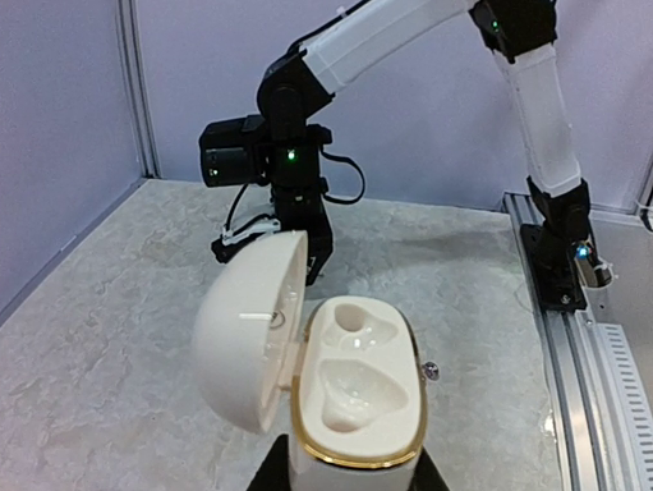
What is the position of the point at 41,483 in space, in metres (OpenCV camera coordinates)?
(-0.281, 0.236, 0.322)

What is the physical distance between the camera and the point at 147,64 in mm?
766

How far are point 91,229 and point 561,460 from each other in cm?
76.0

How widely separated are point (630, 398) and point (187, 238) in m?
0.651

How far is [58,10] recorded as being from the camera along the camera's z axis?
0.540m

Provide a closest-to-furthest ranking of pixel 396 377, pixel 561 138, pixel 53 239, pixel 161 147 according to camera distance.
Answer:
pixel 396 377, pixel 561 138, pixel 53 239, pixel 161 147

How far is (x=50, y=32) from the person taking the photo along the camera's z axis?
1.767ft

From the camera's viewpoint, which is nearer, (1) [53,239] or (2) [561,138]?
(2) [561,138]

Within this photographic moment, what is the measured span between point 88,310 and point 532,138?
598 millimetres

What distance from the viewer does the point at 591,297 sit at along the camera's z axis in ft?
1.738

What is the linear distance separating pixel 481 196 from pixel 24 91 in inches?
31.68

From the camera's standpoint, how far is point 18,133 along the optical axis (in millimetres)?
526

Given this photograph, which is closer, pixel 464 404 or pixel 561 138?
pixel 464 404

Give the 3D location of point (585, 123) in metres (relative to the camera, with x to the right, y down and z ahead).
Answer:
(0.455, -0.212, 0.649)

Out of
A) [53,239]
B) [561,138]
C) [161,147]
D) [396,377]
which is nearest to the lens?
[396,377]

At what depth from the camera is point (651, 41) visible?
0.533 m

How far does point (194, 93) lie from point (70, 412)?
61.4 cm

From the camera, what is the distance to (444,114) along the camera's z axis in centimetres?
70.9

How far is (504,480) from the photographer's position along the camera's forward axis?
339mm

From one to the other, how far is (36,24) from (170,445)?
61.7 cm

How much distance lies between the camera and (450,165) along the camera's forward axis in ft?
2.492

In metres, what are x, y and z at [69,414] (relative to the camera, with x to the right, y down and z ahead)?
(-0.279, 0.185, 0.392)

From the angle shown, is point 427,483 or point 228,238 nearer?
point 427,483
